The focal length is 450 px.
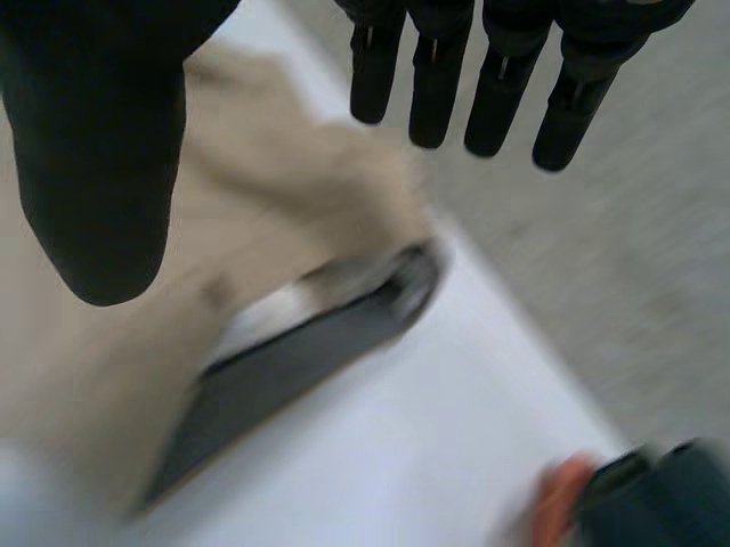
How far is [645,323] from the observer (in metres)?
0.566

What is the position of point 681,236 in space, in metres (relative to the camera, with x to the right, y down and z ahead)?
(0.381, -0.040, 0.529)

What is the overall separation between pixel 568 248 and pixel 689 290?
144 mm

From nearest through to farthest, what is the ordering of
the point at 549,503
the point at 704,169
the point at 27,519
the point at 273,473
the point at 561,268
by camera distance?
1. the point at 27,519
2. the point at 273,473
3. the point at 549,503
4. the point at 704,169
5. the point at 561,268

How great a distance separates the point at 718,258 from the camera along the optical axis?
514 millimetres

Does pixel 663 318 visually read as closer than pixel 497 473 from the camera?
No

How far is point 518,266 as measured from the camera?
64.3cm

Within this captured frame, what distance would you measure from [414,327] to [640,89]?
39.8 cm

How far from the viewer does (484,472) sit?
37.7 centimetres

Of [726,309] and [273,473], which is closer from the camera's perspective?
[273,473]

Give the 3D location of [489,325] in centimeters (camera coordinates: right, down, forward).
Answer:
(16.1, 6.9, 56.1)

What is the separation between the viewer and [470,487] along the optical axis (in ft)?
1.165

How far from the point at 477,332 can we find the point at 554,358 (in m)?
0.183

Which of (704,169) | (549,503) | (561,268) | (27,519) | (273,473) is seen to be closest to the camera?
(27,519)

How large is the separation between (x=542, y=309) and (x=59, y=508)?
59.1cm

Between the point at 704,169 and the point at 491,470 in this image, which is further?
the point at 704,169

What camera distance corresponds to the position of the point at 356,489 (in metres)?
0.286

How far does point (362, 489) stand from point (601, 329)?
44.7cm

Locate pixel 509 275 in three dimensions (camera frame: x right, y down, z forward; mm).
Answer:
(215, 8, 653)

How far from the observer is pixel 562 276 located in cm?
61.1

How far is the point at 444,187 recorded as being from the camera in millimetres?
685

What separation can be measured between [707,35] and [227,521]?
644mm

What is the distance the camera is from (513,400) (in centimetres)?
48.5
